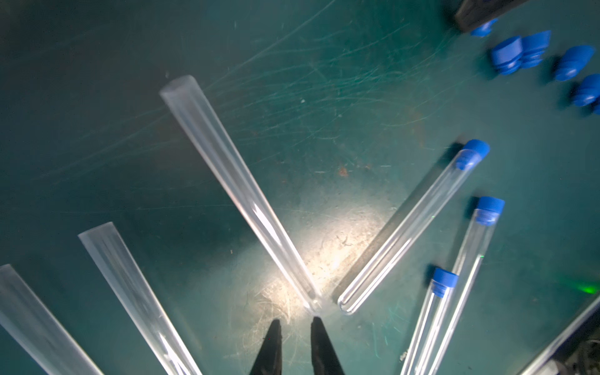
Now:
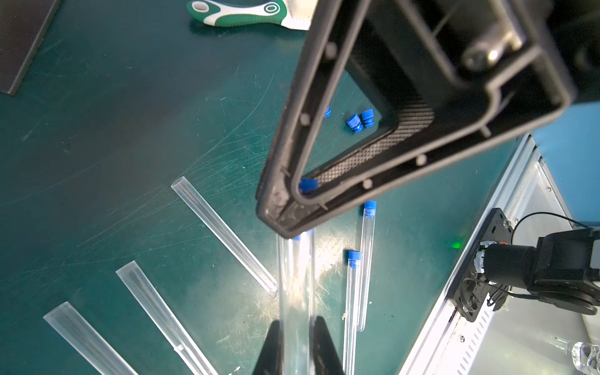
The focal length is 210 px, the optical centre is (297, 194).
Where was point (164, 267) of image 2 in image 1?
[158, 240]
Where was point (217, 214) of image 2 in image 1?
[249, 173]
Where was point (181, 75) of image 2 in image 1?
out of view
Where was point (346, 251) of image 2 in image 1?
[431, 267]
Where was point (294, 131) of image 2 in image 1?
moved
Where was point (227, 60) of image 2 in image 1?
out of view
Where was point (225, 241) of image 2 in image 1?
[255, 218]
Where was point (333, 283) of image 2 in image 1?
[400, 309]
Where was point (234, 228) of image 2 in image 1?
[271, 201]
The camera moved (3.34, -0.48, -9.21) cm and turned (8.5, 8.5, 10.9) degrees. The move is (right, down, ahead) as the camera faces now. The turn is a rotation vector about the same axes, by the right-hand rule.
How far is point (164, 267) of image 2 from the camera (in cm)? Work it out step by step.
Same point in image 1: (158, 240)
Lens distortion: small
With the camera's turn undone = (158, 240) rotated by (-8.5, -8.5, -10.9) degrees = (115, 316)
Parallax in x = 115 − 164 = -49 px
Pixels from centre = 115 − 297 = -182 px
Depth = (focal length × move right − pixels from centre × move ahead) / parallax = (210 × 3.34 − (-182) × (-9.21)) / (-49) = (701.4 − 1676.22) / (-49) = -974.82 / (-49) = 19.9 cm
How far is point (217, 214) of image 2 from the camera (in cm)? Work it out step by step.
Same point in image 1: (249, 173)
Lens distortion: small
With the camera's turn undone = (249, 173) rotated by (-8.5, -8.5, -10.9) degrees = (215, 217)
Parallax in y = 217 − 214 = 3 px, too small to triangulate
Depth ≈ 21.8 cm
